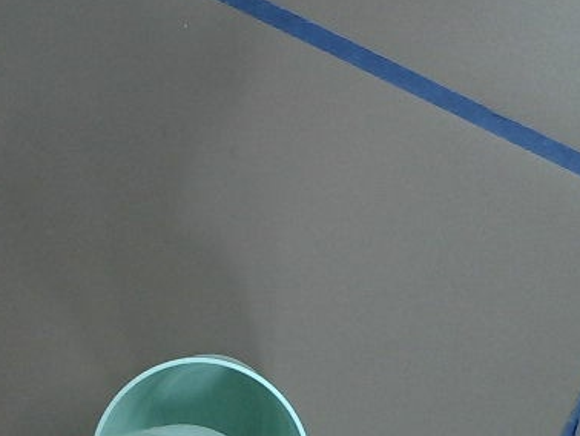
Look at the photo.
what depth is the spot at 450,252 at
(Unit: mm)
337
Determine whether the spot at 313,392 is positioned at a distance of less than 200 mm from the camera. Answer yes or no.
no
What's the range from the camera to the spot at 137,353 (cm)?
32.6
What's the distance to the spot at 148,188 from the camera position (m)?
0.329
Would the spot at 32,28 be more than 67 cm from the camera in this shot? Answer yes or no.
no
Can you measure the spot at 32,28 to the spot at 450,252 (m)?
0.221
